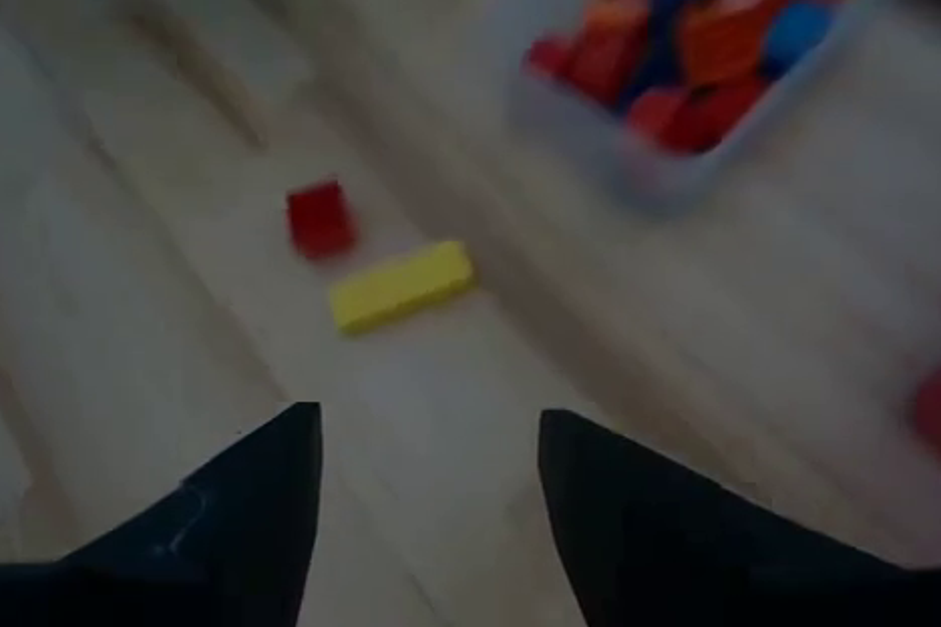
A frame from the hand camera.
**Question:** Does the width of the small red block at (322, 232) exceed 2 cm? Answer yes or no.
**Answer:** Yes.

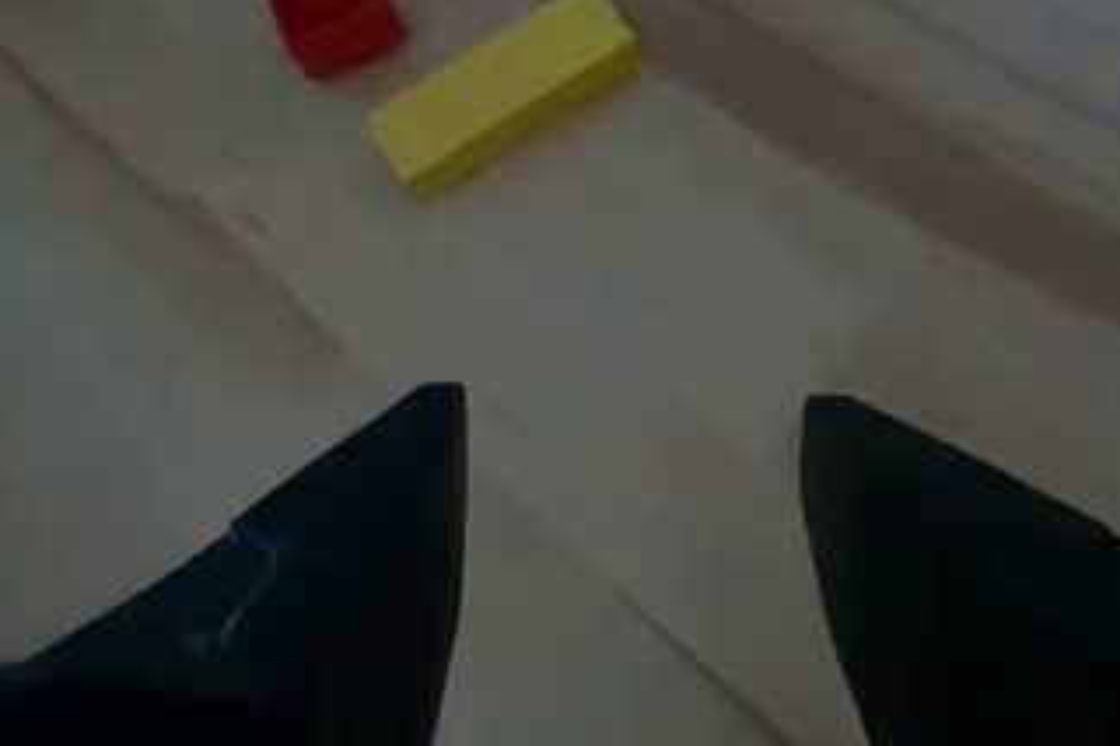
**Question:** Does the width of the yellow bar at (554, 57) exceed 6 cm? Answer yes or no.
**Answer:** No.

